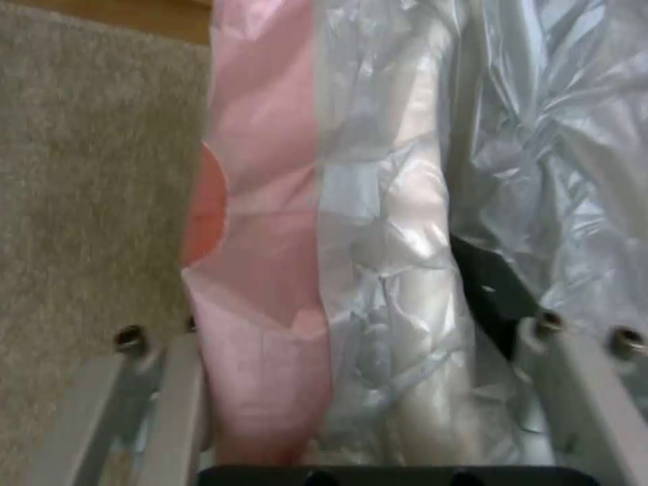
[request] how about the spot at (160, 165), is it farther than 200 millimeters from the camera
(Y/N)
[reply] Y
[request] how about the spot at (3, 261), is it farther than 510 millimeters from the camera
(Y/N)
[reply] N
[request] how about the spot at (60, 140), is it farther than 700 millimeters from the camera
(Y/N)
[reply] N
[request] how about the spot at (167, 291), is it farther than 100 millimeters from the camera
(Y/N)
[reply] Y
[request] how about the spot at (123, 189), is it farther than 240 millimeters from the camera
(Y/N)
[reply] Y
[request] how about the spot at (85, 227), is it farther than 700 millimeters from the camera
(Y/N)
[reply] N
